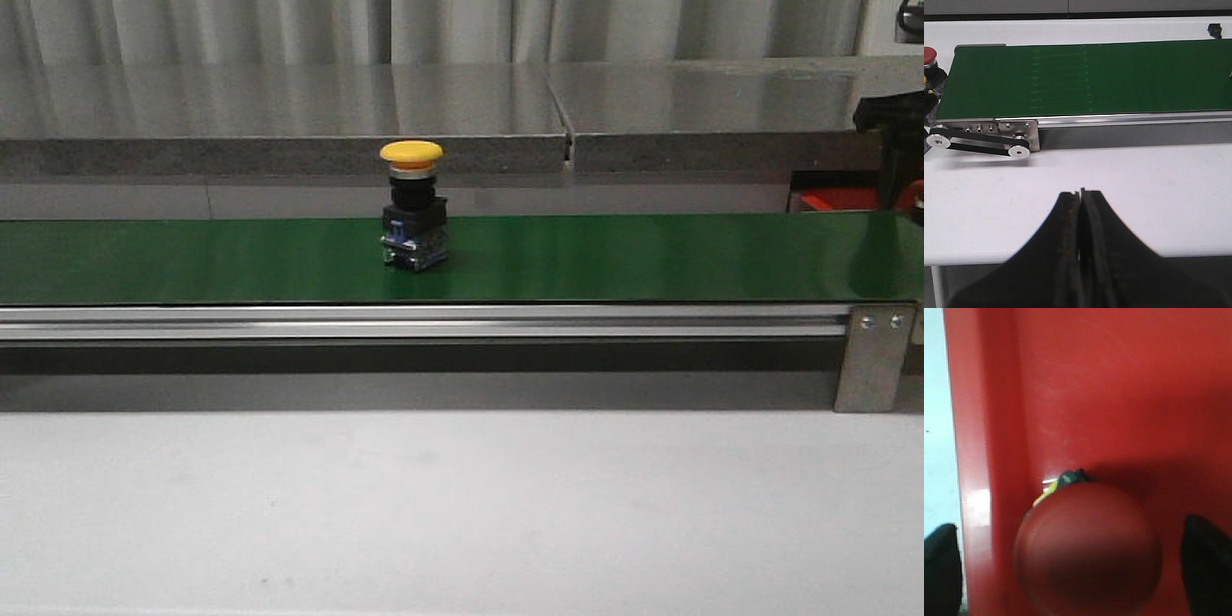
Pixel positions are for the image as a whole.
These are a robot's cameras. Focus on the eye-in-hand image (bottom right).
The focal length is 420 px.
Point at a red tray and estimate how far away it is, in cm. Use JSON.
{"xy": [1182, 370], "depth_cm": 18.4}
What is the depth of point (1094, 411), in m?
0.19
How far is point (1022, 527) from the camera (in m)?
0.12
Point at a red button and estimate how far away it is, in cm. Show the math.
Position in the image: (1087, 559)
Endpoints: (1027, 593), (1148, 522)
Apparent size = √((1148 - 1027)² + (593 - 522)²) = 140 px
True size ≈ 3.7 cm
Distance = focal length · true size / apparent size = 420 · 3.7 / 140 = 11.1 cm
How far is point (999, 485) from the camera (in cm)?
16.0
